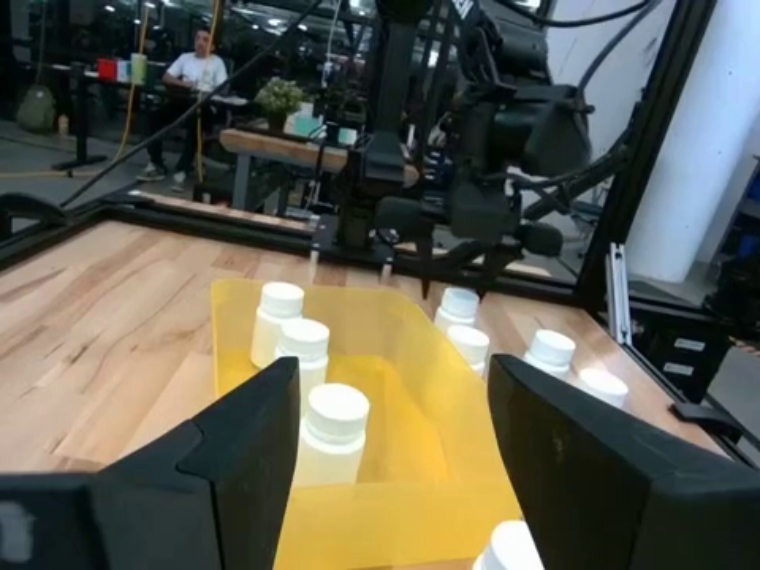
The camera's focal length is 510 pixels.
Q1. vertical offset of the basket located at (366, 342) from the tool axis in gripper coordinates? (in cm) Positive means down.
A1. 16.1

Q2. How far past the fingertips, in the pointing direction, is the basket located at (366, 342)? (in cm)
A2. 35.3

